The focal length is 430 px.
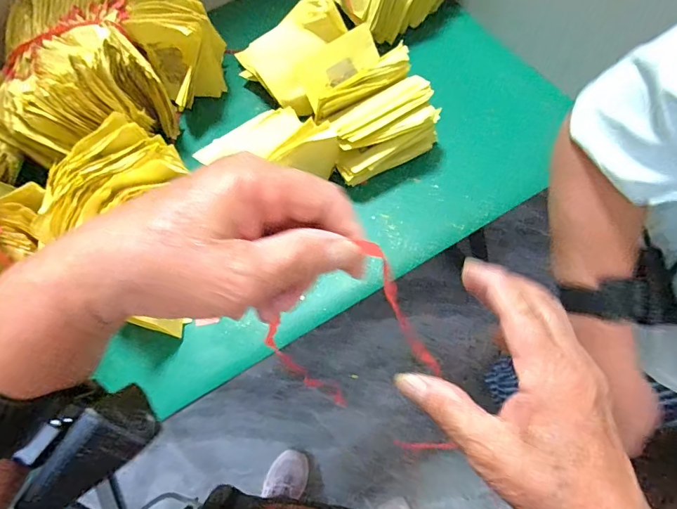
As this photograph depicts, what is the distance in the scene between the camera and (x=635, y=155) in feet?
1.018

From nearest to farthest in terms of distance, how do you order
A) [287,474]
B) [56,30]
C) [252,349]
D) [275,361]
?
[252,349] < [56,30] < [287,474] < [275,361]

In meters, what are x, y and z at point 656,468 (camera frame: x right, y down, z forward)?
(0.430, 0.289, 0.585)

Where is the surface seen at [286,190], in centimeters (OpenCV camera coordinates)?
(-2.2, -2.8, 18.8)

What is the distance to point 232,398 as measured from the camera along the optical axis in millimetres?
1180

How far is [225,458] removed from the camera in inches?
45.10

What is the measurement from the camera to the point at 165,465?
44.44 inches

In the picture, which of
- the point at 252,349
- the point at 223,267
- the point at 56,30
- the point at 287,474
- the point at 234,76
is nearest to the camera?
the point at 223,267

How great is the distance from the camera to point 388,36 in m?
0.700

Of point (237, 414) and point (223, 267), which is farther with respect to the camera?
point (237, 414)

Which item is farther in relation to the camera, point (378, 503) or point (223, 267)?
point (378, 503)

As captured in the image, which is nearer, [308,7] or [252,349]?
[252,349]

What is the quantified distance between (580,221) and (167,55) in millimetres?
573

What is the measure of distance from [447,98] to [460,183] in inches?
5.90

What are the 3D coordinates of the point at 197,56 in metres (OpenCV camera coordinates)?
(-0.196, -0.275, 0.602)

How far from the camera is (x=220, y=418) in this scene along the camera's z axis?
45.98 inches

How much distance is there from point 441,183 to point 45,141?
0.523 m

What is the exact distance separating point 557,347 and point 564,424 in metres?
0.037

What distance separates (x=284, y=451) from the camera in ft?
3.719

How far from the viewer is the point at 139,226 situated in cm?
16.7

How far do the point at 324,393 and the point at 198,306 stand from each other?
1.072m

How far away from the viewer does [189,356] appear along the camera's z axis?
52.3 centimetres

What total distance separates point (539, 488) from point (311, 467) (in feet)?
3.398
